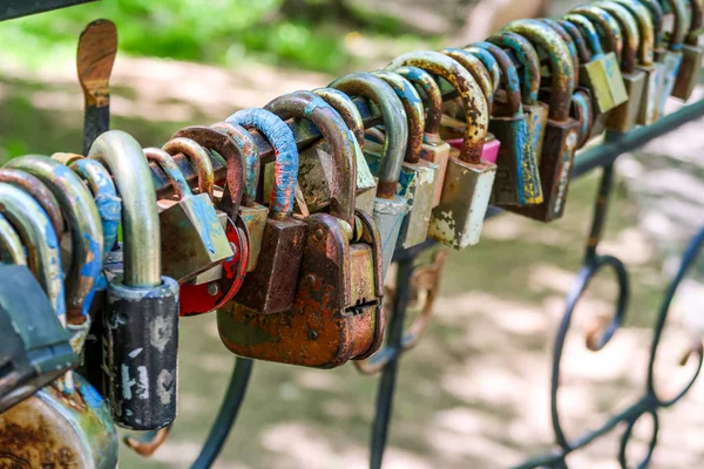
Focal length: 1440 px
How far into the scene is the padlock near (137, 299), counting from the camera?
57.5 cm
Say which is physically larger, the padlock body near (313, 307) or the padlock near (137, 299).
the padlock
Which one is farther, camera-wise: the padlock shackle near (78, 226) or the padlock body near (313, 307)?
the padlock body
